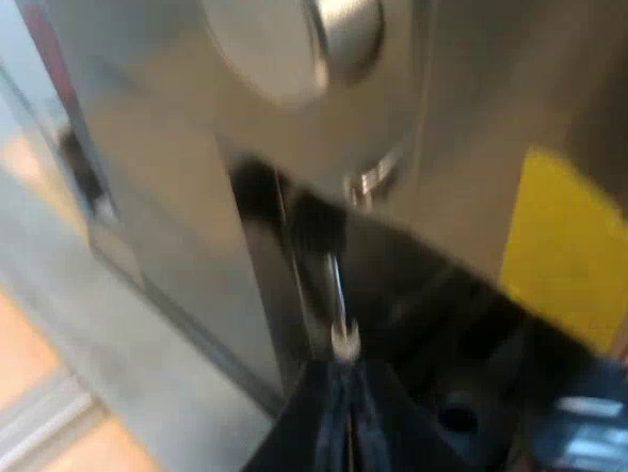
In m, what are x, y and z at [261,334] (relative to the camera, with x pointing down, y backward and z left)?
(0.041, -0.269, 0.022)

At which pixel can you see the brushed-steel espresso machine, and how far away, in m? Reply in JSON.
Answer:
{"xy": [167, 201], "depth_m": 0.261}

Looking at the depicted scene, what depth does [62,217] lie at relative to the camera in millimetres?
412

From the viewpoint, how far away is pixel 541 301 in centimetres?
13.0

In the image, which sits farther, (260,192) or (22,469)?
(22,469)

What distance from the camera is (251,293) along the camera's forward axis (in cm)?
25.0

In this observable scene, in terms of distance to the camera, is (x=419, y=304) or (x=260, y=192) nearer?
(x=260, y=192)

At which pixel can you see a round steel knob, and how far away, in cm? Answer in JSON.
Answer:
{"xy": [294, 30], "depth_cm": 12.1}

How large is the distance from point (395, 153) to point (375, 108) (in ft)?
0.03

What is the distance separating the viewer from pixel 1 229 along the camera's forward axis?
407mm

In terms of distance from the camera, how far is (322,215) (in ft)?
0.70

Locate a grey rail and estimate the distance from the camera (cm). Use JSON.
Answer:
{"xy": [28, 425], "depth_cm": 34.1}

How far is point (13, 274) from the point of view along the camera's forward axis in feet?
1.25

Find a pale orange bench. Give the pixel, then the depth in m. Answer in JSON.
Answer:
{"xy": [17, 340], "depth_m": 0.402}

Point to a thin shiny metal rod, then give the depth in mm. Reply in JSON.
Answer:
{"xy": [338, 308], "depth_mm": 271}

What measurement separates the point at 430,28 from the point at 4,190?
0.39 meters

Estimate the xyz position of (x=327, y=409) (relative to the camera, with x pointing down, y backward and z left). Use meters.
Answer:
(0.026, -0.095, -0.002)

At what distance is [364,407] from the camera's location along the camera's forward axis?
0.10 metres

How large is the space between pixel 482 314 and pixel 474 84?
237 millimetres

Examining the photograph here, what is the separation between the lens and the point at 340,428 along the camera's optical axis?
3.92 inches

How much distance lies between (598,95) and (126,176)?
224mm

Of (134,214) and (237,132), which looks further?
(134,214)
